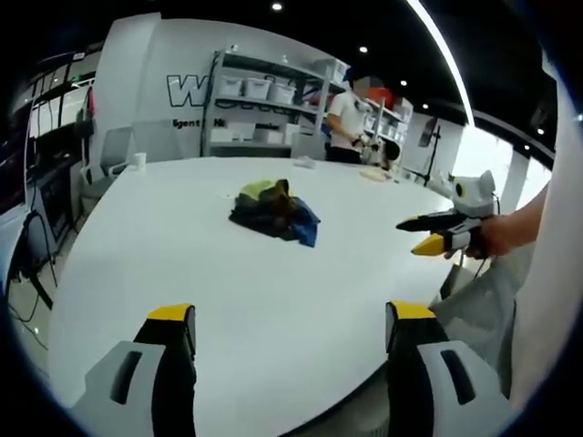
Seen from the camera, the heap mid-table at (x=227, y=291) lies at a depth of 0.9 ft.
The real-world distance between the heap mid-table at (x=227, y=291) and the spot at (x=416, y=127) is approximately 19.5 ft.
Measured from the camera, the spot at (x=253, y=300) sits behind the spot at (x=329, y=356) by 0.2 ft.
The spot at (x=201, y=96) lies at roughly 6.6 ft from the camera.
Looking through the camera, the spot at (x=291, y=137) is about 8.1 ft away.
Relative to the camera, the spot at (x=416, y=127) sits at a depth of 13.9 ft.
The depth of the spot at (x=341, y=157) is 5.7 ft.
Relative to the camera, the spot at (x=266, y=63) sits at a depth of 6.0 ft.
